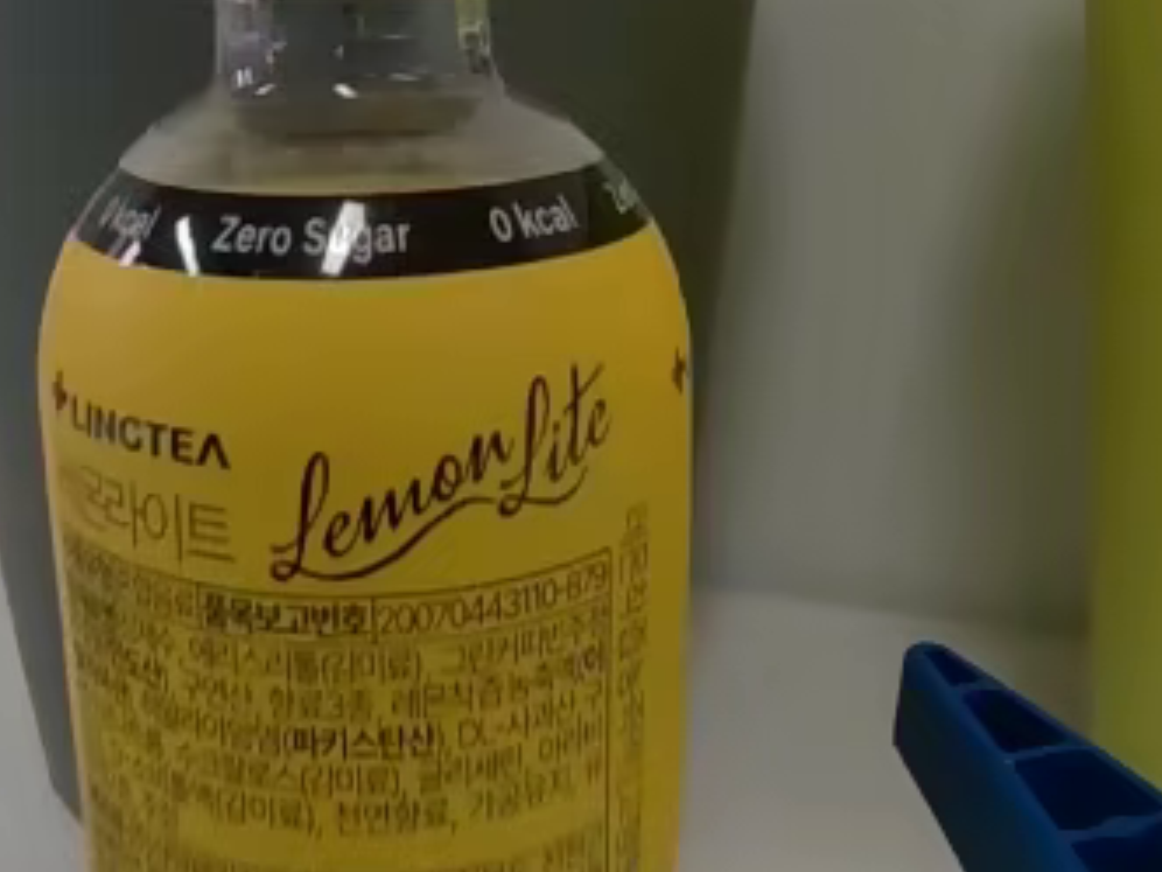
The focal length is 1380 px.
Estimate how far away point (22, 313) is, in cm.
25.8
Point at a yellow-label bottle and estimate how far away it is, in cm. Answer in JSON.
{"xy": [365, 450], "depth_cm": 10.6}
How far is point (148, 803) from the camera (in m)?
0.121
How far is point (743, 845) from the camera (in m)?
0.294
